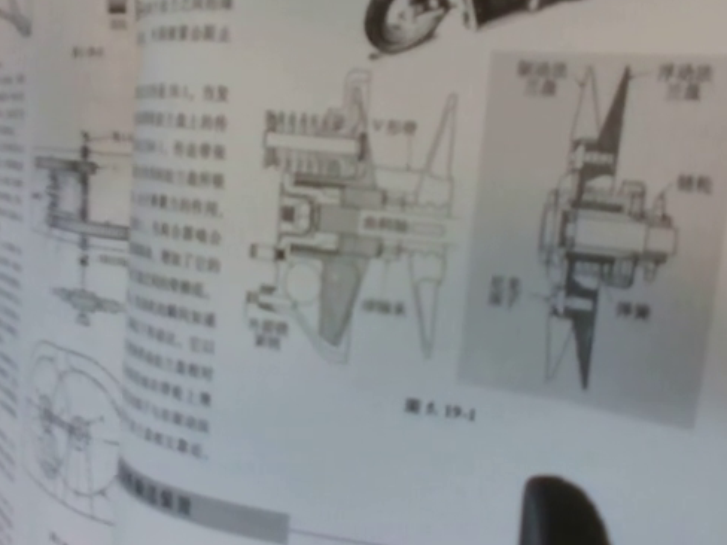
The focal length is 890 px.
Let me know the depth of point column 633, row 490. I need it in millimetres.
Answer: 136 mm
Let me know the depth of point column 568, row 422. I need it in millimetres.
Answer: 141 mm
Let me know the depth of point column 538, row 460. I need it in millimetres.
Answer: 143 mm
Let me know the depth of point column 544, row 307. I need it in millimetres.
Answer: 142 mm
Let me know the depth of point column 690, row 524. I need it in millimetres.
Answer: 133 mm
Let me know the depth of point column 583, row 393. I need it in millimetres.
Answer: 139 mm
